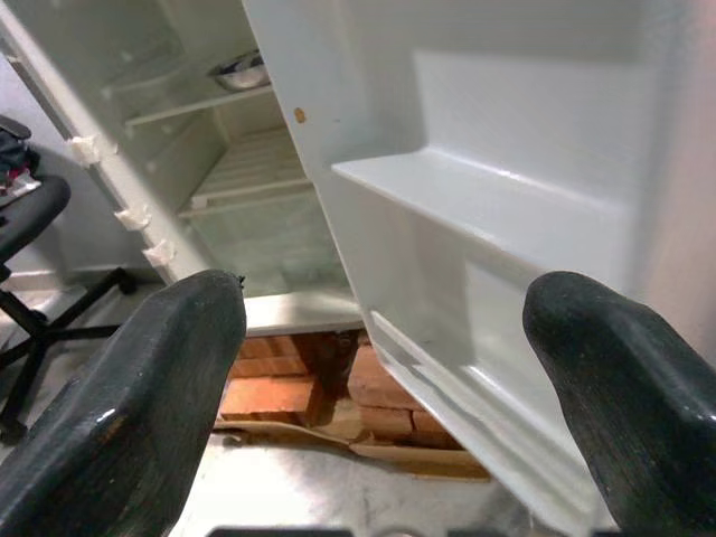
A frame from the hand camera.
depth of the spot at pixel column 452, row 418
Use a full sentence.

The photo places the spot at pixel column 452, row 418 at a depth of 57.2 cm.

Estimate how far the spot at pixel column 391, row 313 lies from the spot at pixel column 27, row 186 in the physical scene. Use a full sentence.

The actual distance between the spot at pixel column 27, row 186 and the spot at pixel column 391, row 313 is close to 102.6 cm.

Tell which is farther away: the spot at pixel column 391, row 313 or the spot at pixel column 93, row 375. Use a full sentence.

Between the spot at pixel column 391, row 313 and the spot at pixel column 93, row 375, the object deeper in the scene is the spot at pixel column 391, row 313.

